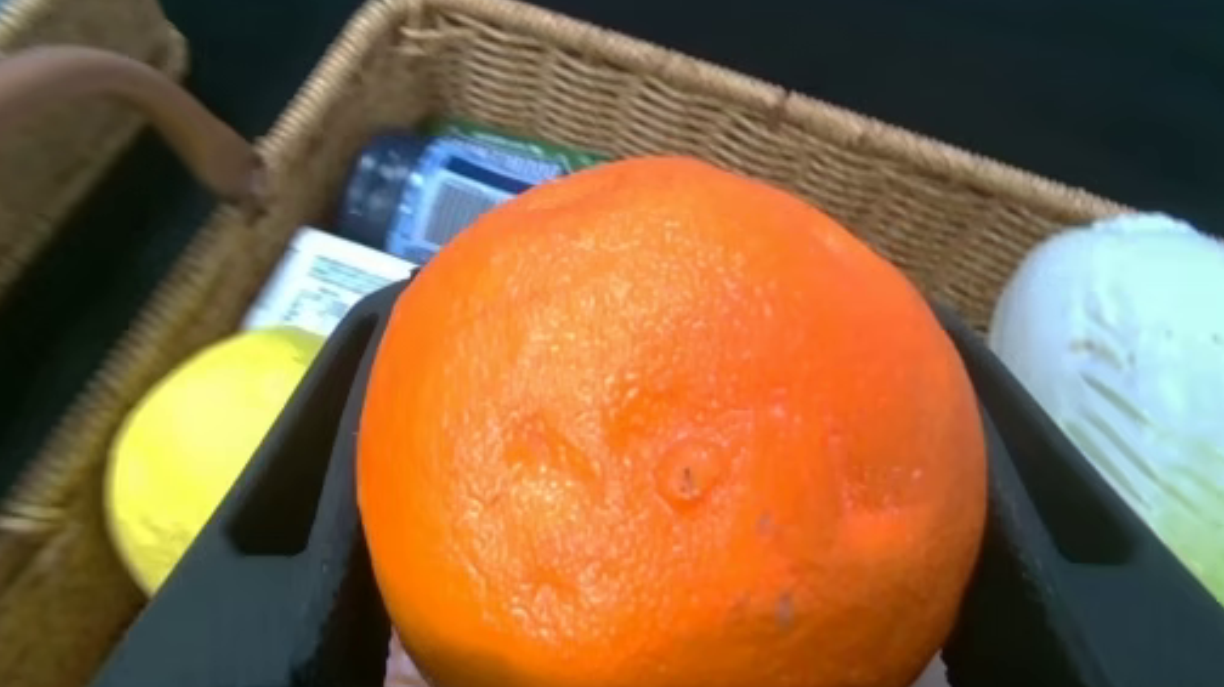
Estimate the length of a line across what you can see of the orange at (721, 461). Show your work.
Physical size ~ 6.5 cm
Opposite edges: (358, 461), (984, 461)
Size in pixels = 984 - 358 = 626 px
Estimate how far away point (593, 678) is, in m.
0.066
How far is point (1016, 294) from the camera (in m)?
0.184
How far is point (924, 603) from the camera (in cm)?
7.4
